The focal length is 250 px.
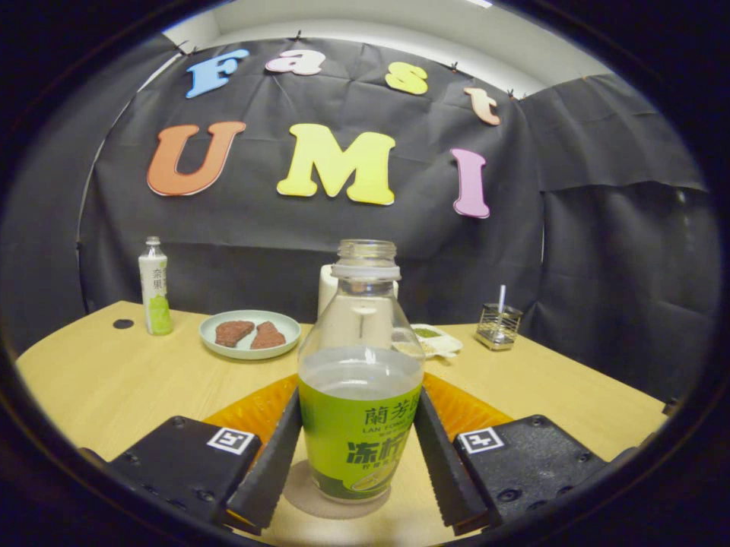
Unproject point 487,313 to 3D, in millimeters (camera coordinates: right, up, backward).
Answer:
(289, -107, -522)

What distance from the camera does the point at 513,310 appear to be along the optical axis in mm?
487

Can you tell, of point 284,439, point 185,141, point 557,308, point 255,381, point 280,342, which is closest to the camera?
point 284,439

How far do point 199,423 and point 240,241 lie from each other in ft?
1.93

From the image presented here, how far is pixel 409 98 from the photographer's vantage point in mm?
665

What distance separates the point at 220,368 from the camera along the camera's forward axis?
29.9 cm

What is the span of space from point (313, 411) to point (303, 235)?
567 mm

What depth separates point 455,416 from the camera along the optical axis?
0.278 ft

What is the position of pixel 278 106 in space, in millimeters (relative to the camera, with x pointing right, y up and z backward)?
(-265, 600, -548)

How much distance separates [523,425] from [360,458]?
7.8 cm

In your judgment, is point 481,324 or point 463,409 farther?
point 481,324

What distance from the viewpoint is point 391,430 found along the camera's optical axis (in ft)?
0.29

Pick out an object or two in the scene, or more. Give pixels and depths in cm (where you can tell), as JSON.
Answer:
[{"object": "bottle", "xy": [359, 403], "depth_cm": 8.6}, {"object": "coaster", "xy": [325, 503]}]

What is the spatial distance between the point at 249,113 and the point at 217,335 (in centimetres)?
71.7

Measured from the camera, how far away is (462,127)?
727mm

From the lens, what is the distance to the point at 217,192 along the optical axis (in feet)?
1.75

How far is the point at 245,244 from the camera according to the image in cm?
56.8

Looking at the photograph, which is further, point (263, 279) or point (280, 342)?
point (263, 279)
